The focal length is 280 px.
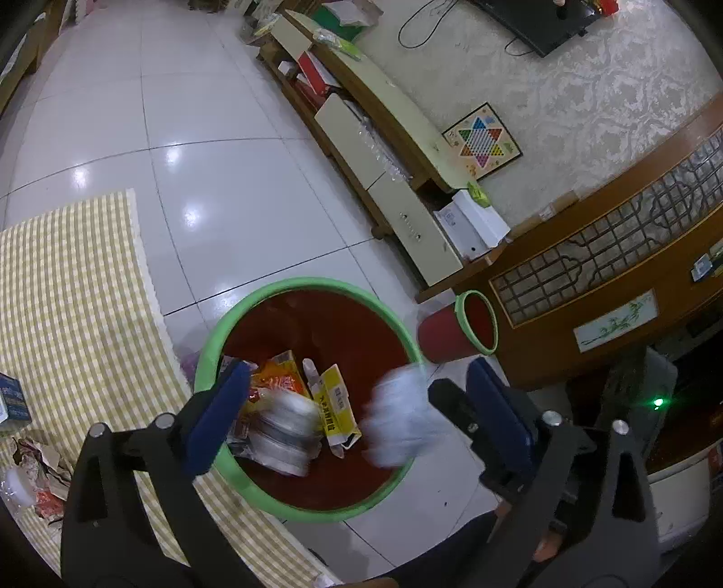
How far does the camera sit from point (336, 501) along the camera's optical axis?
8.32 inches

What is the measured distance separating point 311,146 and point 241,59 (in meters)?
0.90

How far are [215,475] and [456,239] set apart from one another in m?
1.03

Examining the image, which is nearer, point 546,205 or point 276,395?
point 276,395

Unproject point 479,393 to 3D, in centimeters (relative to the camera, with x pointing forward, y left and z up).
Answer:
(9.6, -4.6, -4.3)

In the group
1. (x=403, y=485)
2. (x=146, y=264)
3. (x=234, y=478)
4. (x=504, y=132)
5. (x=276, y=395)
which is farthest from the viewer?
(x=504, y=132)

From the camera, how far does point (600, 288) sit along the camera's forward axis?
0.88 metres

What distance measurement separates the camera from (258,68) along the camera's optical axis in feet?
4.03

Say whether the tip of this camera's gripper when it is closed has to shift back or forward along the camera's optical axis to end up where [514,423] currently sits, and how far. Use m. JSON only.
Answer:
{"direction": "back", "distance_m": 0.059}

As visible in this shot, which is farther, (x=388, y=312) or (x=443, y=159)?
(x=443, y=159)

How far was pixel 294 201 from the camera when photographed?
0.96 metres

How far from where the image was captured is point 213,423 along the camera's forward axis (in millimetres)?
77

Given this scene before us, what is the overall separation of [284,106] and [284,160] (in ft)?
1.52

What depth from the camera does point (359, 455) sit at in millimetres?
310

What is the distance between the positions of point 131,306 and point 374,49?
174.0 cm

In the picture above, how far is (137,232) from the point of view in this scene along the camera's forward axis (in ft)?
0.65

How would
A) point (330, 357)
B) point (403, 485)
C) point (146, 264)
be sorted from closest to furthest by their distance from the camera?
point (146, 264) < point (330, 357) < point (403, 485)

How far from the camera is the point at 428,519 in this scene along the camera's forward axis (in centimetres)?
70.8

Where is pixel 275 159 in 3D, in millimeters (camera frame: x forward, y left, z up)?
(994, 338, 493)

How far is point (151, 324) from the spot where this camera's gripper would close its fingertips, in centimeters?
18.2

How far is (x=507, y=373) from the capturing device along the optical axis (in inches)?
53.00

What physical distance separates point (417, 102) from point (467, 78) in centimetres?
30.4

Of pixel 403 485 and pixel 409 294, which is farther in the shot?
pixel 409 294

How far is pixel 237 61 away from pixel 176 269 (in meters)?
1.43

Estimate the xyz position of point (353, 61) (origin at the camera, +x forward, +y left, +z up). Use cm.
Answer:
(102.1, 3.3, 106.6)

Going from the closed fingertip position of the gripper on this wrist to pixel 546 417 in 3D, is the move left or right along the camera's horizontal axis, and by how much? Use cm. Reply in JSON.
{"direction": "right", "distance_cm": 6.2}

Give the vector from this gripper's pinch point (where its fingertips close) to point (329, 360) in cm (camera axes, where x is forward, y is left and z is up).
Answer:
(27.4, 4.6, -7.9)
